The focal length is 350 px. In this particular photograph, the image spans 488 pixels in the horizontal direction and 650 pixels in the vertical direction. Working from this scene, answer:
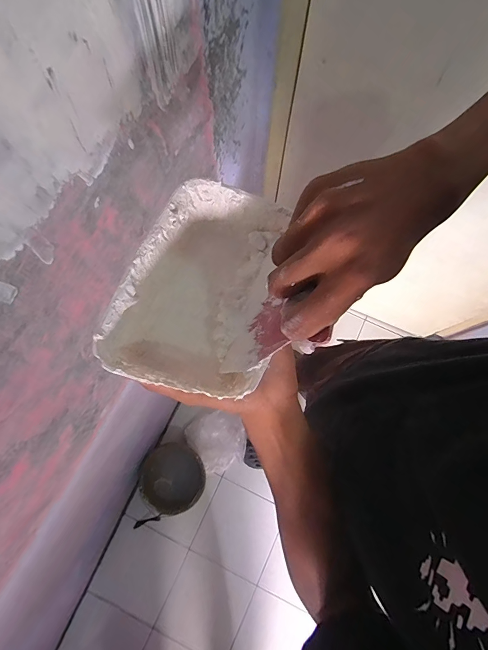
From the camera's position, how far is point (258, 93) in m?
0.718

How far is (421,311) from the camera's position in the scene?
140.3 centimetres

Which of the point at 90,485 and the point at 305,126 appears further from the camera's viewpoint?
the point at 90,485

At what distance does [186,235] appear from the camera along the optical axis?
31.9 centimetres

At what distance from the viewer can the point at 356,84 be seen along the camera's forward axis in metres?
0.661

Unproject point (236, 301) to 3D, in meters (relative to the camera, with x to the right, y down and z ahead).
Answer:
(-0.006, -0.020, 0.295)

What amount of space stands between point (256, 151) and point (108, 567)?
1.570 m

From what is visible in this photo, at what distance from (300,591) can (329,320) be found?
323 mm

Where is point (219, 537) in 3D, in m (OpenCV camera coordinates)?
(-0.098, 0.863, 1.437)

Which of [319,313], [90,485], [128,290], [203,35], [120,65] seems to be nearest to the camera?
[319,313]

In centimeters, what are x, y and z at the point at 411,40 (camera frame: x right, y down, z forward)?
(26.6, -45.2, 56.2)

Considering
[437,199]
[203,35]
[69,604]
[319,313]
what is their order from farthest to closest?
1. [69,604]
2. [203,35]
3. [437,199]
4. [319,313]

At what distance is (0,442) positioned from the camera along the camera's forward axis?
1.464 feet

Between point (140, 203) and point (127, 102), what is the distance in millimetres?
141

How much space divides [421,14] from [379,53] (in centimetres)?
7.9

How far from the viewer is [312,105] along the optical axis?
0.745 metres

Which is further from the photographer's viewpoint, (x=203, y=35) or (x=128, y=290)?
(x=203, y=35)

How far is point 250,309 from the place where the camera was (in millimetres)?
290

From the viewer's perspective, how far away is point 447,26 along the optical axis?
1.760ft

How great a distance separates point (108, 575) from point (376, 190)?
168.2 cm

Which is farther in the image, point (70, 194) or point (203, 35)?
point (203, 35)

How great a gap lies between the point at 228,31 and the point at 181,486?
1383mm

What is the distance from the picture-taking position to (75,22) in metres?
0.296
